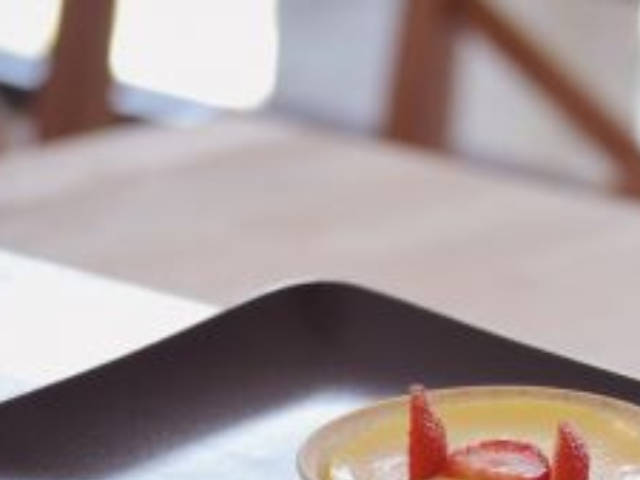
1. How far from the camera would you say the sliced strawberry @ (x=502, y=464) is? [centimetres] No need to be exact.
approximately 108 cm
